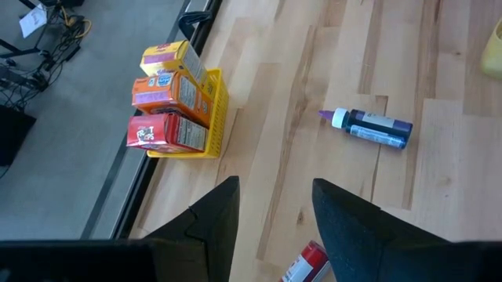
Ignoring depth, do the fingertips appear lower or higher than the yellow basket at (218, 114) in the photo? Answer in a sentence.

The fingertips are lower in the photo.

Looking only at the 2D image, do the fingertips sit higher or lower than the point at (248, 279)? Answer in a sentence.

In the 2D image, the fingertips appear higher than the point at (248, 279).

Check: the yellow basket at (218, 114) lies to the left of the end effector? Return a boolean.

True

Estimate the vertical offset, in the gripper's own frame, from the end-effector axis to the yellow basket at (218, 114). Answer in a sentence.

It's 1.6 inches down in the gripper's frame.

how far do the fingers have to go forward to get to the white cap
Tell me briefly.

Something like 9.5 inches.

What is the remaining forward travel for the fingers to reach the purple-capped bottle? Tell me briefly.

8.2 inches forward.

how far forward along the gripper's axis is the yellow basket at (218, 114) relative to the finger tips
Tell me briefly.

Looks like 11.9 inches.

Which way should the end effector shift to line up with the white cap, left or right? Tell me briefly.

Right, judging by the image.

